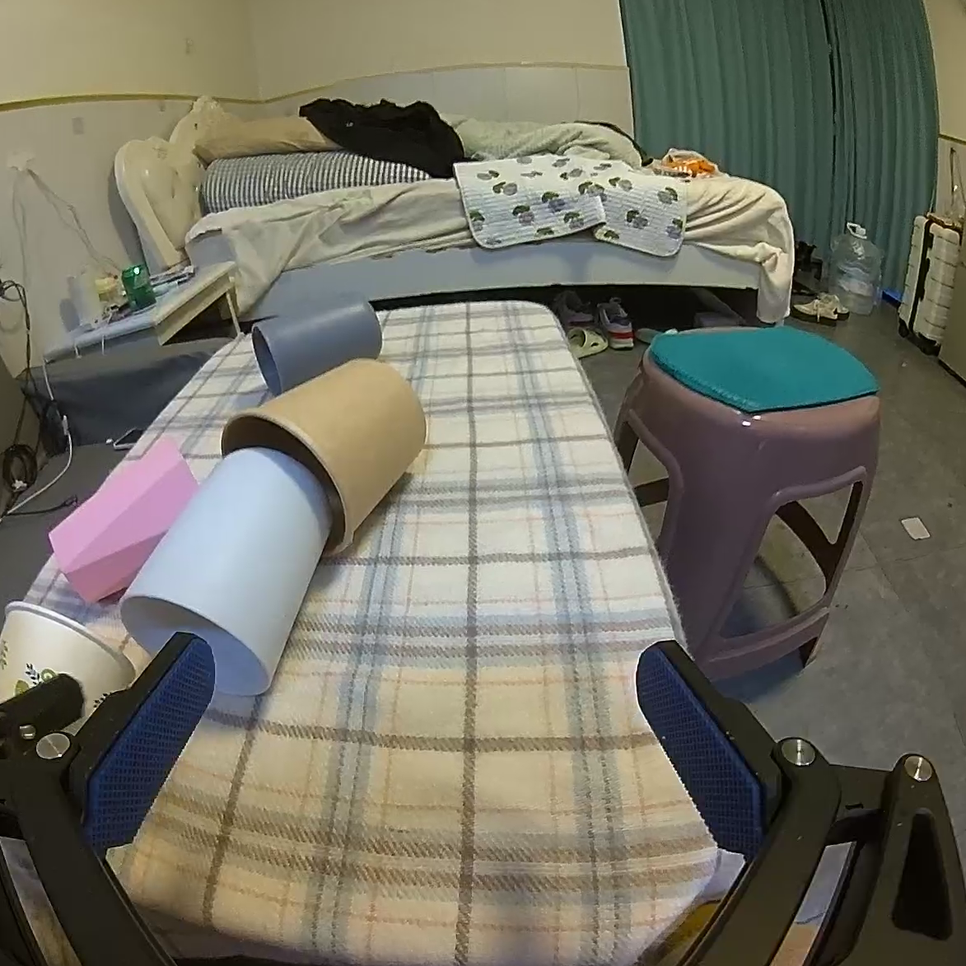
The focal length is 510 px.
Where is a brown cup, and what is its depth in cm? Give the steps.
Location: (352, 424)
Edges: (287, 391), (389, 488)
Size in the image = √((389 - 287)² + (488 - 391)²) = 141 px
Physical size ≈ 7.3 cm
Depth = focal length · physical size / size in the image = 510 · 7.3 / 141 = 26.4 cm
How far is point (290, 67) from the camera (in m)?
2.008
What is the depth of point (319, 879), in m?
0.137
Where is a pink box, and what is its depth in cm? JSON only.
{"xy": [109, 535], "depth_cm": 23.5}
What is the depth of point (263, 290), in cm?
141.8
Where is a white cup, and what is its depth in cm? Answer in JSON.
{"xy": [59, 639], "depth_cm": 15.6}
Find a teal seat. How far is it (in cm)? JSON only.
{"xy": [782, 368], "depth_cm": 46.2}
